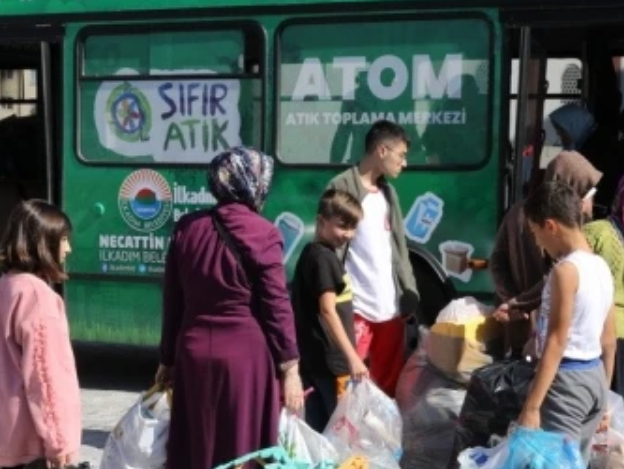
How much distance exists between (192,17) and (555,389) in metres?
5.35

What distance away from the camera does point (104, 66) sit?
982 centimetres

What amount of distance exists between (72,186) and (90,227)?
1.14 feet

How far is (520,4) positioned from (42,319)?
4.70m

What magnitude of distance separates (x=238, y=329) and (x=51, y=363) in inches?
28.5

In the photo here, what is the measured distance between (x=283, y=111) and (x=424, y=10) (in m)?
1.22

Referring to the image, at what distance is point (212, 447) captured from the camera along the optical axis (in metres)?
4.99

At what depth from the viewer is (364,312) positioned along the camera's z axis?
6753 millimetres

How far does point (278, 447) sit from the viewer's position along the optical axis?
4.85m

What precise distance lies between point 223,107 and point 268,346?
4510 mm

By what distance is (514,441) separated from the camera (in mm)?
4694

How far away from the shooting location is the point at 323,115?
9.04 meters

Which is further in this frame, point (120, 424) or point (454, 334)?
point (454, 334)

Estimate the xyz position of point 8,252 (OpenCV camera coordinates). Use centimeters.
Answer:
(-107, 6, 476)

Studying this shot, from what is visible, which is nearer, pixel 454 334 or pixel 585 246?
pixel 585 246

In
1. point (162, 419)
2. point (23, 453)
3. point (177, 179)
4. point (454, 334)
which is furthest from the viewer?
point (177, 179)

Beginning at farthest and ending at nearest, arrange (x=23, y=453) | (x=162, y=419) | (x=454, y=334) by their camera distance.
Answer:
1. (x=454, y=334)
2. (x=162, y=419)
3. (x=23, y=453)

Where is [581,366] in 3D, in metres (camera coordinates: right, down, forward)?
(1.01, 0.49, 4.90)

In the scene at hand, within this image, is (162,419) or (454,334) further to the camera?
(454,334)

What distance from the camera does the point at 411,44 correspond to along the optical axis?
8.70m

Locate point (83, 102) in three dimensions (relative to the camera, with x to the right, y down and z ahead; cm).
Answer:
(-167, -96, 987)

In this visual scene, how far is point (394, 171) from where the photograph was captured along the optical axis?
6731 mm

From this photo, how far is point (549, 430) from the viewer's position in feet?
16.0
